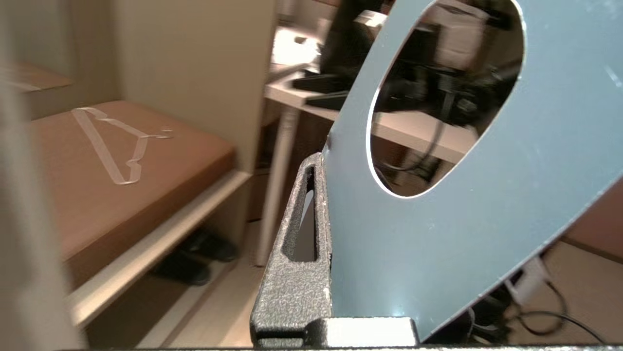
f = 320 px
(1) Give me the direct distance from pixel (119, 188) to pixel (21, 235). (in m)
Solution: 0.43 metres
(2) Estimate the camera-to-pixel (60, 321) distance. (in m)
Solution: 0.36 metres
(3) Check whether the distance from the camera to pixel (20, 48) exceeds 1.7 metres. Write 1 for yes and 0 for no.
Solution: 0
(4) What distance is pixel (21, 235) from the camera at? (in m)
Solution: 0.28 metres
